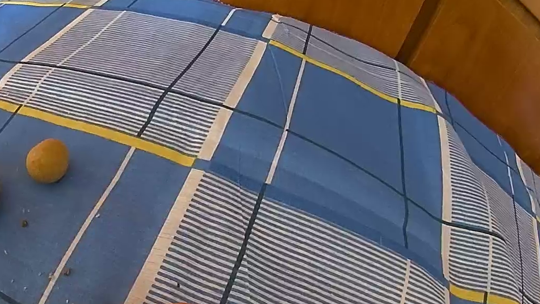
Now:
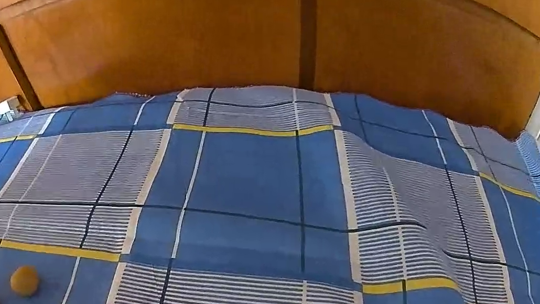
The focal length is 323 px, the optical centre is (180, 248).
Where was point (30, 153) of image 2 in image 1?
[80, 21]
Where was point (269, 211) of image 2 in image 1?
[375, 168]
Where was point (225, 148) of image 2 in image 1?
[327, 85]
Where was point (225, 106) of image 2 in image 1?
[325, 45]
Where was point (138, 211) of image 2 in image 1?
[227, 113]
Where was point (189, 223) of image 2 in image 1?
[290, 148]
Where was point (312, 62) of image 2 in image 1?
[416, 41]
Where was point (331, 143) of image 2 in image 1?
[433, 125]
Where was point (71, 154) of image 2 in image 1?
[137, 31]
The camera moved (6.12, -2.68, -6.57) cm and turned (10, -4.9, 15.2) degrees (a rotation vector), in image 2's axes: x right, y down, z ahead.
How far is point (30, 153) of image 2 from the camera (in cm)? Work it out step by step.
In image 1: (80, 21)
Lens distortion: too large to triangulate
Depth by eye ≈ 34.7 cm
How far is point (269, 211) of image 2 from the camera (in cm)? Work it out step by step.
In image 1: (375, 168)
Lens distortion: too large to triangulate
Depth by eye ≈ 24.6 cm
